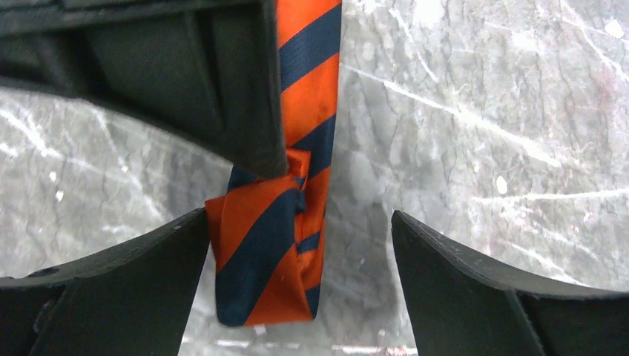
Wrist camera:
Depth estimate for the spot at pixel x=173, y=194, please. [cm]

16.3

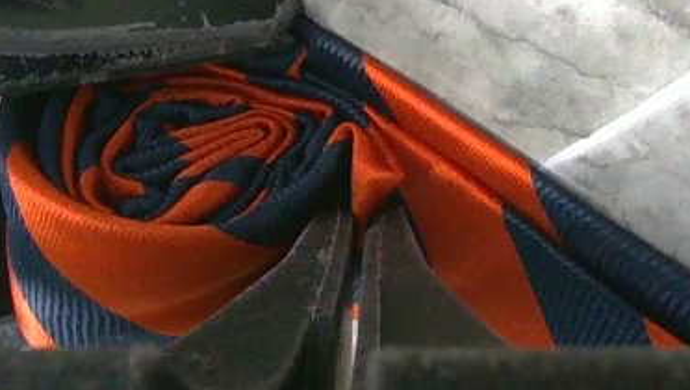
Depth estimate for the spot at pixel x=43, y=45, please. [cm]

12.3

